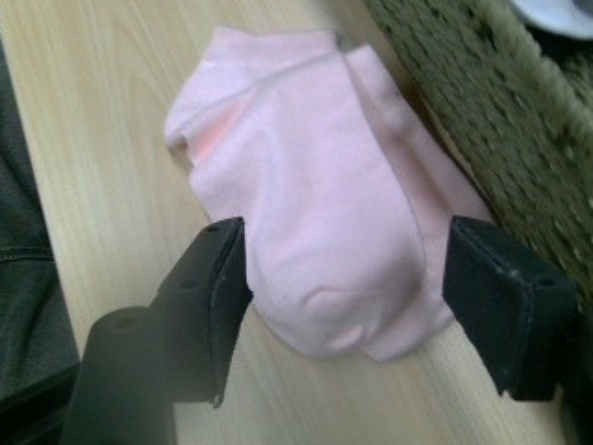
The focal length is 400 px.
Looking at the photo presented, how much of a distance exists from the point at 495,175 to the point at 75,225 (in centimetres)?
19.7

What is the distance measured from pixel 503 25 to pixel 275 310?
0.119 metres

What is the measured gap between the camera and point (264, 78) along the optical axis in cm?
17.8

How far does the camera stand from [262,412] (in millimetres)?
167

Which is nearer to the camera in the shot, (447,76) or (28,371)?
(447,76)

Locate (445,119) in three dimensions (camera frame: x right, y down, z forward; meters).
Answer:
(0.064, -0.044, 0.170)

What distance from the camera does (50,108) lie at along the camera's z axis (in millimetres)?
230

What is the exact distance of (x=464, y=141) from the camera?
0.162 meters

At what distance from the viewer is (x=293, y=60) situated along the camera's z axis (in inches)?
7.80

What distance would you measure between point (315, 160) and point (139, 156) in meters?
0.101

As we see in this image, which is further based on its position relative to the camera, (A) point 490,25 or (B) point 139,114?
(B) point 139,114

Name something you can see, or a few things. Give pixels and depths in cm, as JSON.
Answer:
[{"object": "pink sock", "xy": [327, 203], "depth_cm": 15.4}]

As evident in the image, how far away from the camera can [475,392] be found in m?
0.150

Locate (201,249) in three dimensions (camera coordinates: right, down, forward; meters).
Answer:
(-0.021, 0.006, 0.088)

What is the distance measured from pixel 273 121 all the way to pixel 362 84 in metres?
0.040

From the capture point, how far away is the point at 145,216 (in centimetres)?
19.9

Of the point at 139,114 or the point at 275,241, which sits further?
the point at 139,114

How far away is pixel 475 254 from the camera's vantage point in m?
0.084
